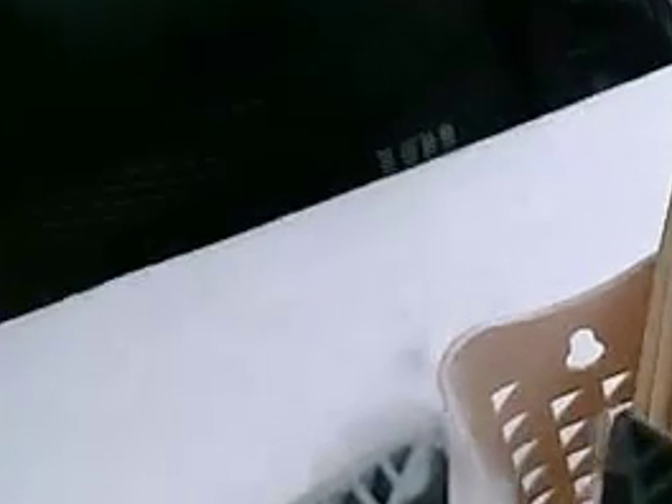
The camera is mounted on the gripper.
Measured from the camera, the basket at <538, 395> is 12.6 in away.
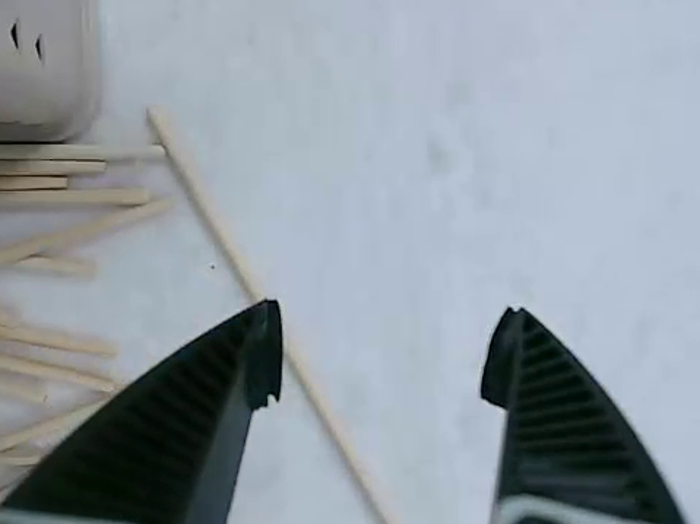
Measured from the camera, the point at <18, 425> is 9.8 in away.
